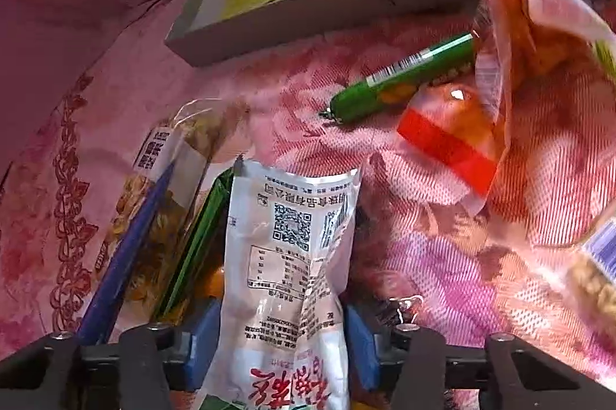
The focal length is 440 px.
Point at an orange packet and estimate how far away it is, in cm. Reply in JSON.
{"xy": [529, 50], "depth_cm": 14.8}
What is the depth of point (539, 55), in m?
0.15
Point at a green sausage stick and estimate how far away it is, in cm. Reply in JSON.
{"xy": [401, 79], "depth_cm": 20.2}
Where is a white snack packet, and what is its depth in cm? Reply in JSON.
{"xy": [287, 271], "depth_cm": 13.6}
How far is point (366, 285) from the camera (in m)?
0.17
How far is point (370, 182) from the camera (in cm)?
19.9
